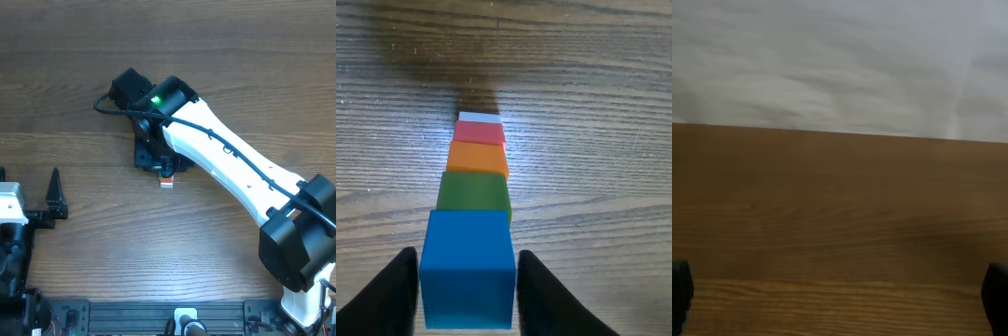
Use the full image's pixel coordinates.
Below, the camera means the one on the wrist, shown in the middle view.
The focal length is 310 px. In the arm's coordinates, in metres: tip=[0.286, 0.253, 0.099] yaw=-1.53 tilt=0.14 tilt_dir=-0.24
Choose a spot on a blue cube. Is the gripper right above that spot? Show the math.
Blue cube: at (466, 245)
Going straight down, the gripper lands at: (468, 261)
Error right in the picture ≈ 0.001 m
Error up in the picture ≈ 0.013 m
Picture right, in the arm's axes = (cos(yaw), sin(yaw)) = (cos(-1.53), sin(-1.53)) = (0.041, -0.999)
Picture up, in the arm's axes = (-sin(yaw), cos(yaw)) = (0.999, 0.041)
Move = error right × picture right + error up × picture up = 0.001 × (0.041, -0.999) + 0.013 × (0.999, 0.041) = (0.013, 0.000) m
Goal = tip + move = (0.286, 0.253) + (0.013, 0.000) = (0.299, 0.253) m
Length of the move = √(0.013² + 0.000²) = 0.013 m
Lined up (within 0.02 m)? 0.013 < 0.02, so yes
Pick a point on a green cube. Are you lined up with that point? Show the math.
Green cube: at (474, 194)
Going straight down, the gripper lands at: (468, 261)
Error right in the picture ≈ 0.002 m
Error up in the picture ≈ 0.009 m
Picture right, in the arm's axes = (cos(yaw), sin(yaw)) = (cos(-1.53), sin(-1.53)) = (0.041, -0.999)
Picture up, in the arm's axes = (-sin(yaw), cos(yaw)) = (0.999, 0.041)
Move = error right × picture right + error up × picture up = 0.002 × (0.041, -0.999) + 0.009 × (0.999, 0.041) = (0.009, -0.002) m
Goal = tip + move = (0.286, 0.253) + (0.009, -0.002) = (0.295, 0.251) m
Length of the move = √(0.009² + (-0.002)²) = 0.009 m
Lined up (within 0.02 m)? 0.009 < 0.02, so yes
